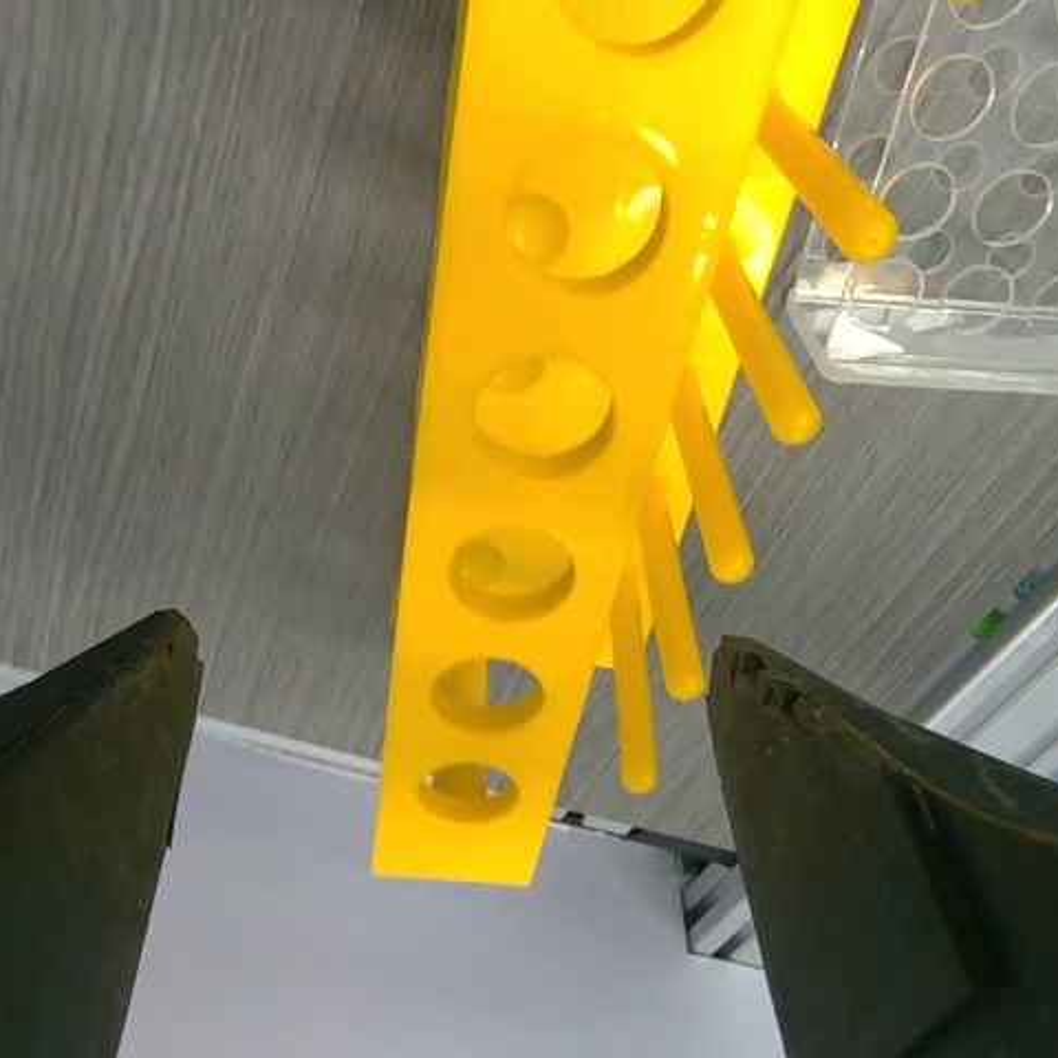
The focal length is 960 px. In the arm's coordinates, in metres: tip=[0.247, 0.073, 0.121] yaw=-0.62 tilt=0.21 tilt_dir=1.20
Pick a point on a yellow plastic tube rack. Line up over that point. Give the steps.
Yellow plastic tube rack: at (624, 100)
Spot straight below the gripper: (458, 569)
Error right in the picture ≈ 0.021 m
Error up in the picture ≈ 0.076 m
Picture right, in the arm's axes = (cos(yaw), sin(yaw)) = (cos(-0.62), sin(-0.62)) = (0.814, -0.581)
Picture up, in the arm's axes = (-sin(yaw), cos(yaw)) = (0.581, 0.814)
Move = error right * picture right + error up * picture up = 0.021 * (0.814, -0.581) + 0.076 * (0.581, 0.814) = (0.061, 0.050) m
Target = tip + move = (0.247, 0.073) + (0.061, 0.050) = (0.308, 0.123) m
Length of the move = sqrt(0.061^2 + 0.050^2) = 0.079 m
Lined up before moving (within 0.02 m)? 0.079 >= 0.02, so no
